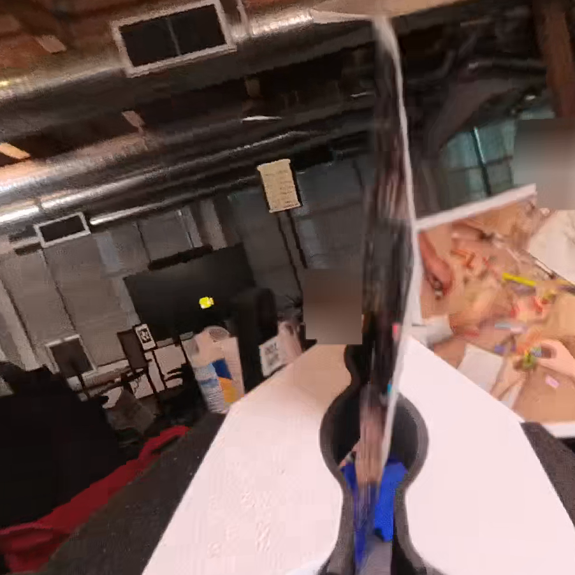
Operator: please estimate depth for the photo page at 521,320
Robot: around 36.2cm
Operator: How far away does the thin glossy sheet at 389,187 sit from the point where this was shot?
Robot: around 9.6cm
Operator: Depth comparison between the spot at pixel 564,364 and the spot at pixel 403,224: which is farther?
Robot: the spot at pixel 564,364
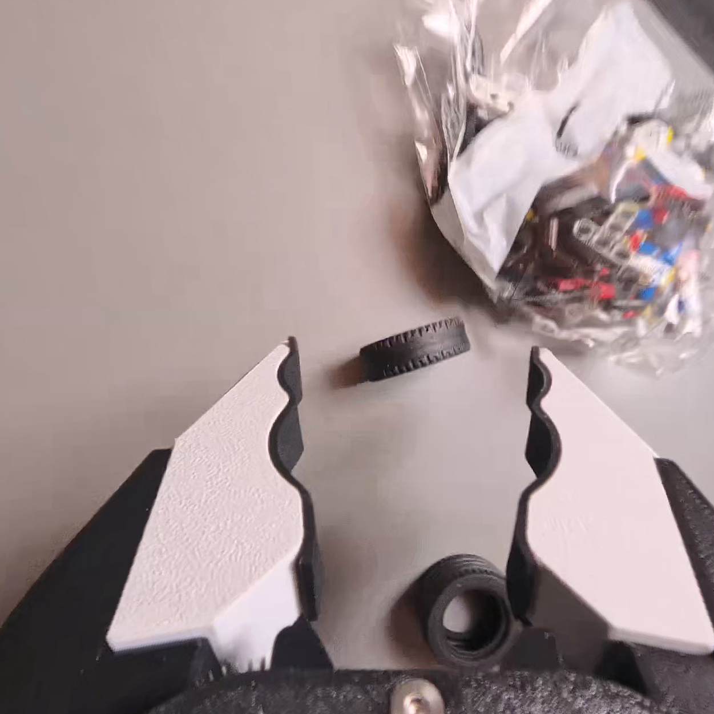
Operator: please estimate depth for the small black rubber tyre at 413,349
Robot: around 16.2cm
Operator: How far away does the spot at pixel 622,263 sit from the point where this was shot?
Robot: around 15.3cm
Operator: Depth comparison between the spot at pixel 398,233 and the parts bag at 613,173: which is farther?
Robot: the spot at pixel 398,233
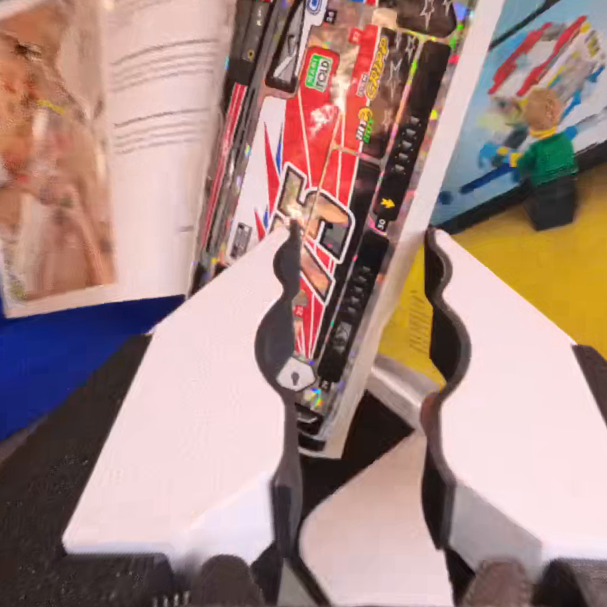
Operator: please estimate depth for the page at 62,126
Robot: around 32.5cm
Operator: How far away does the spot at pixel 566,512 sit from the point where this was shot?
Robot: around 6.4cm
Operator: Depth comparison between the spot at pixel 242,62 and the spot at pixel 109,360: which is farther?
Robot: the spot at pixel 242,62
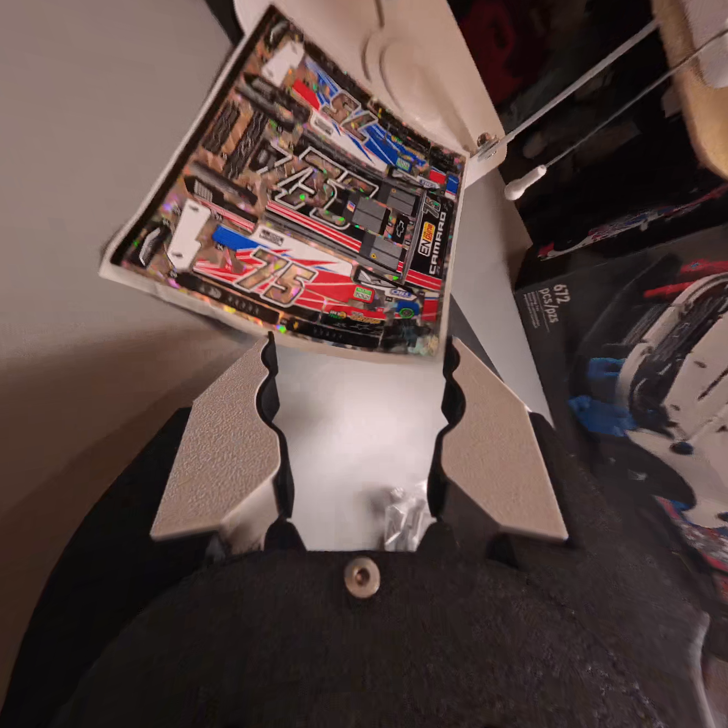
Operator: please estimate depth for the box at 630,354
Robot: around 24.3cm
Operator: How far away does the shiny sticker sheet at 315,220 sit from the point where this was shot?
Robot: around 18.4cm
Operator: Depth comparison between the spot at pixel 611,603 and the white table at 59,157: which is farther?
Robot: the white table at 59,157
